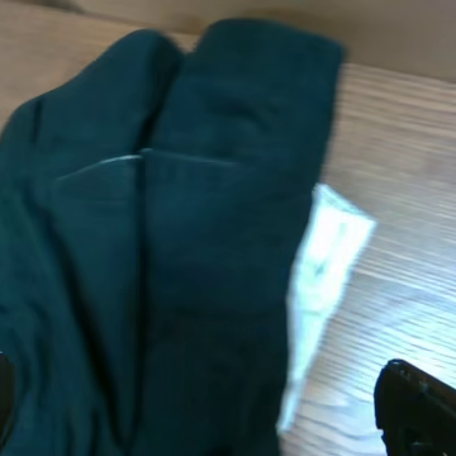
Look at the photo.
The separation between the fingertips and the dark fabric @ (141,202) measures 7.0 in.
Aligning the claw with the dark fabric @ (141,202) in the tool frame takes 1.4 in left and 1.1 in down.
